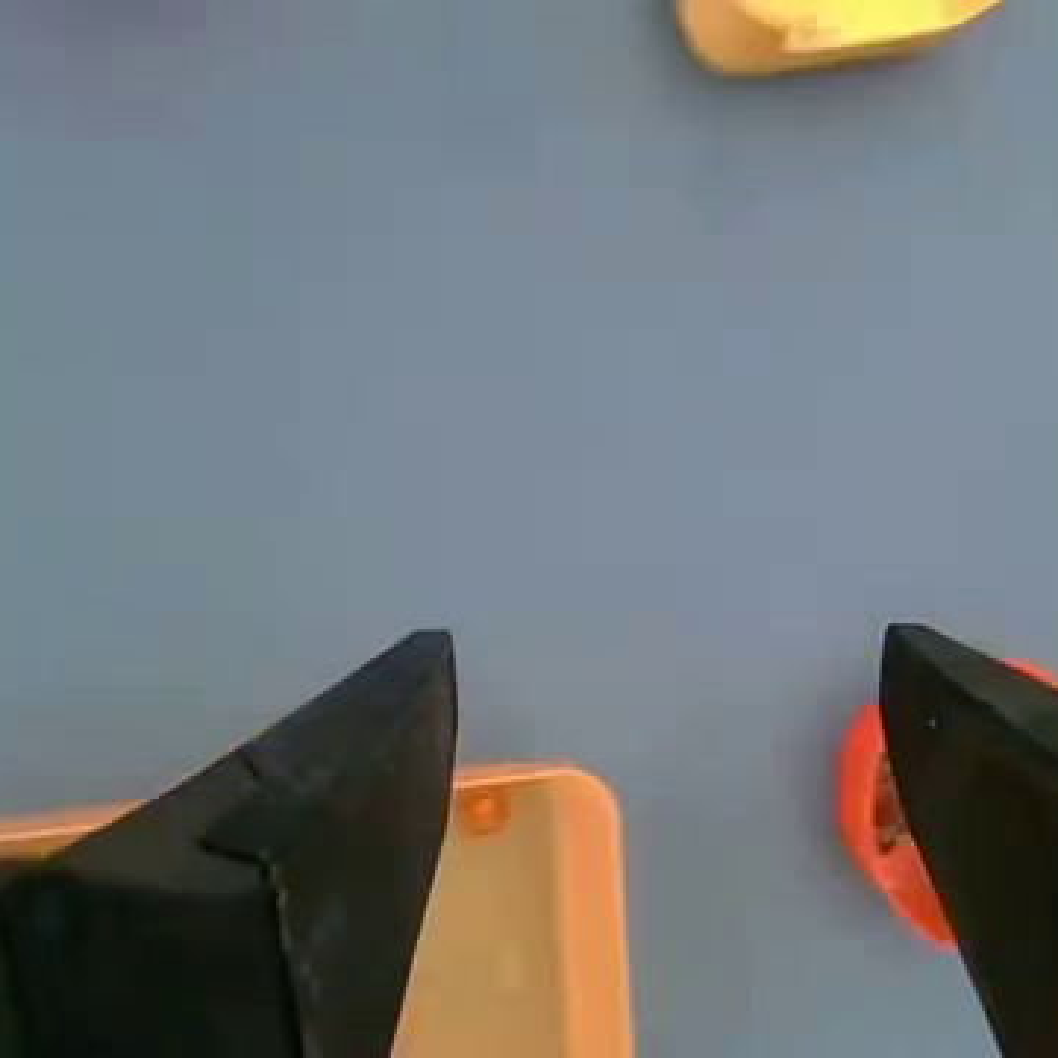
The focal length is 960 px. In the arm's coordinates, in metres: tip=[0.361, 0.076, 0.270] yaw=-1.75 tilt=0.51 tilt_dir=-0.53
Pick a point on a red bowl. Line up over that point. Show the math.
Red bowl: pixel (862, 809)
Where the gripper would land: (473, 651)
Gap right in the picture ≈ 0.155 m
Gap up in the picture ≈ -0.063 m
Picture right, in the arm's axes = (cos(yaw), sin(yaw)) = (cos(-1.75), sin(-1.75)) = (-0.178, -0.984)
Picture up, in the arm's axes = (-sin(yaw), cos(yaw)) = (0.984, -0.178)
Move = gap right · picture right + gap up · picture up = 0.155 · (-0.178, -0.984) + (-0.063) · (0.984, -0.178) = (-0.090, -0.141) m
Target = tip + move = (0.361, 0.076) + (-0.090, -0.141) = (0.271, -0.065) m
Distance to move = √((-0.090)² + (-0.141)²) = 0.167 m
Lined up already (within 0.02 m)? 0.167 ≥ 0.02, so no
